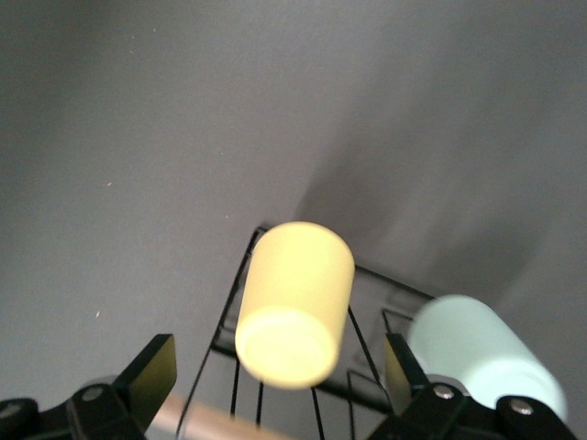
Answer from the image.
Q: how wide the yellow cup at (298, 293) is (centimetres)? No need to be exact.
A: In reality, the yellow cup at (298, 293) is 6 cm wide.
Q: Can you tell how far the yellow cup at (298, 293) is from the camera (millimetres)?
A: The camera sees the yellow cup at (298, 293) at a depth of 194 mm.
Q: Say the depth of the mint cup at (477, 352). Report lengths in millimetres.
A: The mint cup at (477, 352) sits 209 mm from the camera.
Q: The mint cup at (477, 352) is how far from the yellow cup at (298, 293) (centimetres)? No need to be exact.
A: The Euclidean distance from the yellow cup at (298, 293) to the mint cup at (477, 352) measures 11 cm.
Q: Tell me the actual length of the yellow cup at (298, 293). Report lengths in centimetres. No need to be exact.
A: The longest measurement of the yellow cup at (298, 293) is around 10 cm.
